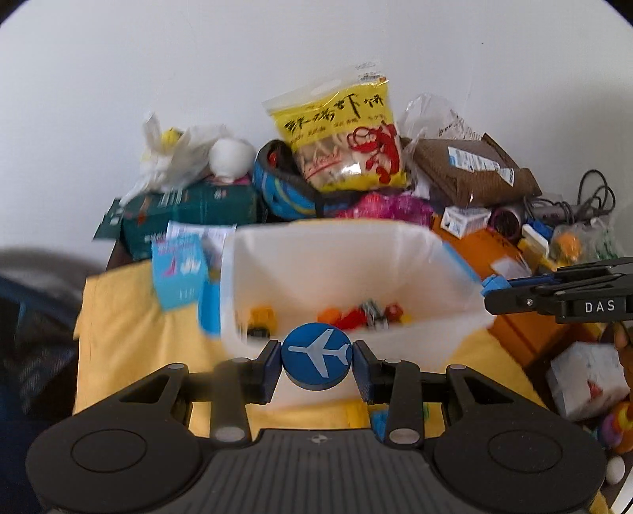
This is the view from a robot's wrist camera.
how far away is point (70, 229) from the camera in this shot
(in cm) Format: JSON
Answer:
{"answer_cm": 57.9}
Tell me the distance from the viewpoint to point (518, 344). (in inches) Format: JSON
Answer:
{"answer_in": 15.0}
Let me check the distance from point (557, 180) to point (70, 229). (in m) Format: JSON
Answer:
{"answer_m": 1.778}
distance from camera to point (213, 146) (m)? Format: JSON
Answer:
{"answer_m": 0.516}
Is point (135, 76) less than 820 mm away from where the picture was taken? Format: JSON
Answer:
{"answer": true}
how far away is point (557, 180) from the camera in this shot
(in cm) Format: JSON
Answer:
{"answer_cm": 91.3}
